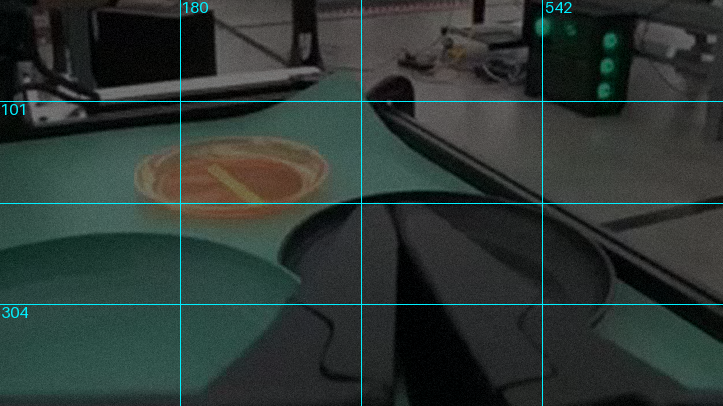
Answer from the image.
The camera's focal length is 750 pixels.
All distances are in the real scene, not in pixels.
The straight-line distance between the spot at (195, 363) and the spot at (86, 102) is 44.5 centimetres.
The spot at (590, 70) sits 337.6 centimetres from the camera.
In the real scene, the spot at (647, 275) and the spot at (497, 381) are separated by 43.3 centimetres, point to point.
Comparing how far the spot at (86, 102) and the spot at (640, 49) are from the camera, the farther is the spot at (640, 49).
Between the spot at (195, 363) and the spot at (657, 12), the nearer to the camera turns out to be the spot at (195, 363).
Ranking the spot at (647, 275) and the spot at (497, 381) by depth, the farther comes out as the spot at (647, 275).
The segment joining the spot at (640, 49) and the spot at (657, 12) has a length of 43.6 centimetres.
